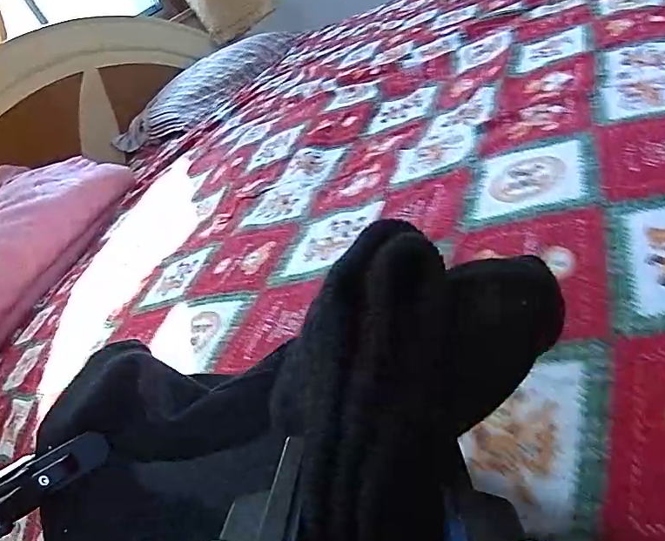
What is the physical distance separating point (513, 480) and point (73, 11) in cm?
202.4

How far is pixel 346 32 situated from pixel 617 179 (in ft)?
3.75

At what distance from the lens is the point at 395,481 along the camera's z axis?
10.4cm

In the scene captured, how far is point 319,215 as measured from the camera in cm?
48.7

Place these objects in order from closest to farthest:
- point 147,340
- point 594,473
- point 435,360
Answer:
1. point 435,360
2. point 594,473
3. point 147,340

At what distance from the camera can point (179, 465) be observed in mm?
205

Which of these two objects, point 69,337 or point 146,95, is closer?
point 69,337

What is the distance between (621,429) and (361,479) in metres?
0.13

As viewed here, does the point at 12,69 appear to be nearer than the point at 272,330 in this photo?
No

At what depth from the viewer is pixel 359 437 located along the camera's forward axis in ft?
0.37

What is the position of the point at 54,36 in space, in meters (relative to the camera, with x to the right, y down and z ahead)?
(-0.839, -0.713, 1.346)

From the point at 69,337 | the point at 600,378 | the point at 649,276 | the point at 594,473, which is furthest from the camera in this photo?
the point at 69,337

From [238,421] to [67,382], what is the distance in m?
0.40

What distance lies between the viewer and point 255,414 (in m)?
0.20

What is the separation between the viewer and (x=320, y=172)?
573 millimetres

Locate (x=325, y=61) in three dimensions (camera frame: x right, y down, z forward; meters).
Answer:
(-0.018, -0.440, 1.071)

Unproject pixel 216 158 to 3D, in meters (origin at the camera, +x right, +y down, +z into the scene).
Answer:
(-0.195, -0.187, 0.872)

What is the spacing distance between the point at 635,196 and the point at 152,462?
0.29 meters

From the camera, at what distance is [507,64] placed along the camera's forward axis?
53.3cm

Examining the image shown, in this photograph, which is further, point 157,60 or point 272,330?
point 157,60

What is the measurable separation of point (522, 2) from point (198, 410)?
0.76 meters

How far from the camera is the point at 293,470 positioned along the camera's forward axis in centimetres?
10.4

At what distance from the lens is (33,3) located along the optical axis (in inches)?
56.79
